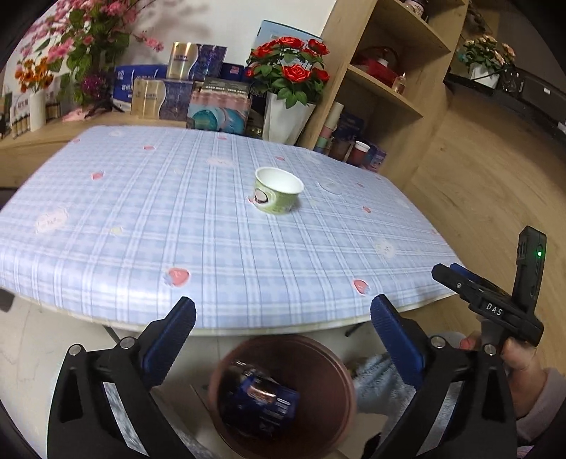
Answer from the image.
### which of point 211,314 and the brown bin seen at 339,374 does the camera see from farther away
The brown bin seen at 339,374 is farther.

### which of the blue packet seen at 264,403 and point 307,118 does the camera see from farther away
Point 307,118 is farther.

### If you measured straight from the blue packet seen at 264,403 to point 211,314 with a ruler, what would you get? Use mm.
Around 342 mm, point to point.

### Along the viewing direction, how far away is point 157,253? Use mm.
237 mm or so.

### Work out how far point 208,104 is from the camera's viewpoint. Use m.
The camera is 0.560 m from point 208,104.

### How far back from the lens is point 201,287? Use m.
0.227 m or so.

